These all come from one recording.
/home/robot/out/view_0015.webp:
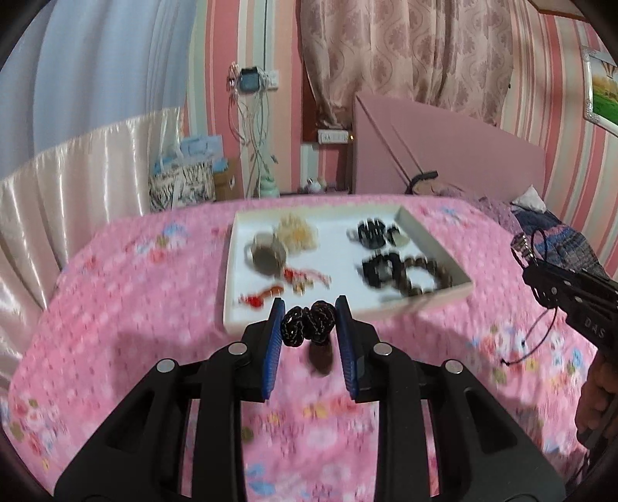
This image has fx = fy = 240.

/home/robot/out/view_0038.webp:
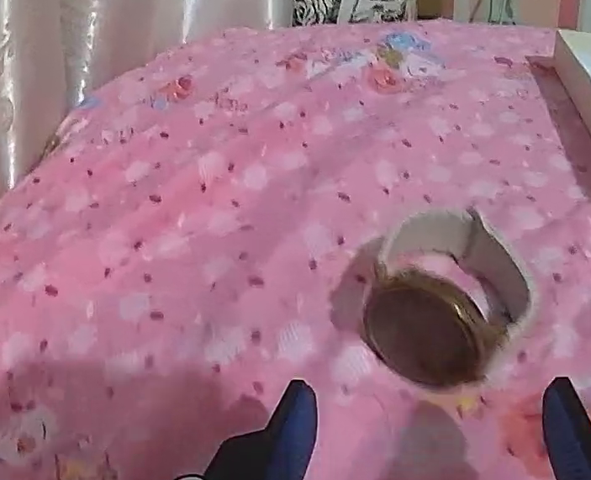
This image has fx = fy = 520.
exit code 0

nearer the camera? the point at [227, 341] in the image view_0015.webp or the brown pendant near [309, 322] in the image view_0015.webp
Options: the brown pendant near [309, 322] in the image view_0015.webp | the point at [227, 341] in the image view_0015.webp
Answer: the brown pendant near [309, 322] in the image view_0015.webp
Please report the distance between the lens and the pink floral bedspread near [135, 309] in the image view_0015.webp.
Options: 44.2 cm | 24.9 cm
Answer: 24.9 cm
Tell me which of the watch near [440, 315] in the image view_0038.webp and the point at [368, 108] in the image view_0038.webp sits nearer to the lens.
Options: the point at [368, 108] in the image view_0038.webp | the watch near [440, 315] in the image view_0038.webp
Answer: the watch near [440, 315] in the image view_0038.webp
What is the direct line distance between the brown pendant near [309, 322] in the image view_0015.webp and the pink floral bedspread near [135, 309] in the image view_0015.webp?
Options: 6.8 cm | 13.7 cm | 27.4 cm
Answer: 27.4 cm
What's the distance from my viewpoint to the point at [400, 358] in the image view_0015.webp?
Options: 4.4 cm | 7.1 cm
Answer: 7.1 cm
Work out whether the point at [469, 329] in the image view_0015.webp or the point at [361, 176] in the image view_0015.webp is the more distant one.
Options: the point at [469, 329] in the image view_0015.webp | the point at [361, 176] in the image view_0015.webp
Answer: the point at [361, 176] in the image view_0015.webp
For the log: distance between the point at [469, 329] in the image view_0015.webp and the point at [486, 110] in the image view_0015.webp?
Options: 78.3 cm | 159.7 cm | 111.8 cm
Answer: 159.7 cm
